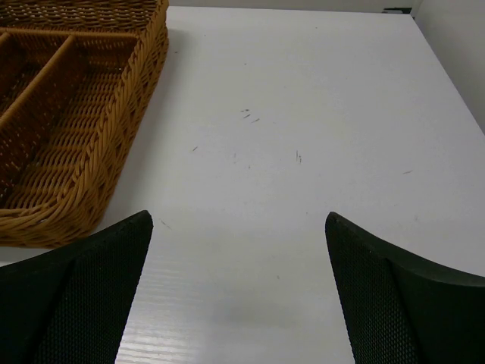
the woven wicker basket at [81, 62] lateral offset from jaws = 8.5 inches left.
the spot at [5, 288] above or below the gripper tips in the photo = Below.
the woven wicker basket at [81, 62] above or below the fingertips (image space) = Above.
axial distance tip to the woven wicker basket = 11.2 inches.
